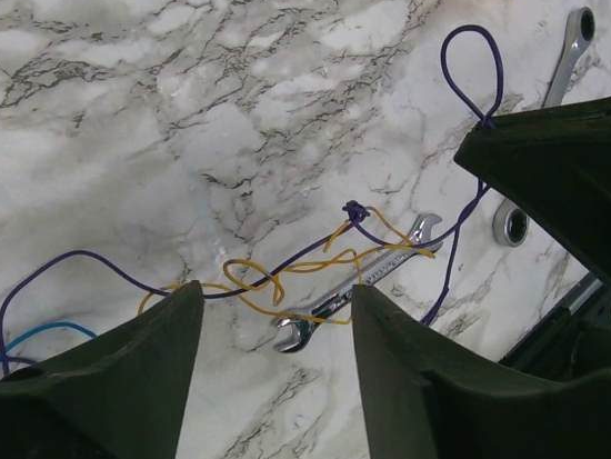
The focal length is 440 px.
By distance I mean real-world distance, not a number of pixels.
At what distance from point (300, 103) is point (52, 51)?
12.1cm

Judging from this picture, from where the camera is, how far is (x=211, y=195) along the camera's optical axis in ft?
0.714

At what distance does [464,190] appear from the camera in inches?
13.08

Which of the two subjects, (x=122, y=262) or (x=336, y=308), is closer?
(x=122, y=262)

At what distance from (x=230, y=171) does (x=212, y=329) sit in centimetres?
8.2

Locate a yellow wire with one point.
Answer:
(257, 275)

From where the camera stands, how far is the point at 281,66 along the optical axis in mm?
234

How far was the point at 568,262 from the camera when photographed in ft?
1.434

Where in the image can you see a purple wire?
[77, 253]

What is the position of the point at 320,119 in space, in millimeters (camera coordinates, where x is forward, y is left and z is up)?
(252, -8, 63)

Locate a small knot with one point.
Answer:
(353, 207)

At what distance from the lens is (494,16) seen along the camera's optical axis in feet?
1.099

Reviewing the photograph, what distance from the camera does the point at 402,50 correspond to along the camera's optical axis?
0.931 feet

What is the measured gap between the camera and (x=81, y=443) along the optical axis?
0.063m

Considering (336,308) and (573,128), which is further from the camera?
(336,308)

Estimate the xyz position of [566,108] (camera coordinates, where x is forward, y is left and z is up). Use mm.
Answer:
(150, -89, 41)

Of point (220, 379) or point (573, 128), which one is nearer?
point (573, 128)

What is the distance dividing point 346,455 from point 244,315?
0.131 metres

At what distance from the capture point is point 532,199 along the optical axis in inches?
6.29

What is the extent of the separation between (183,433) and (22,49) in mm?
189
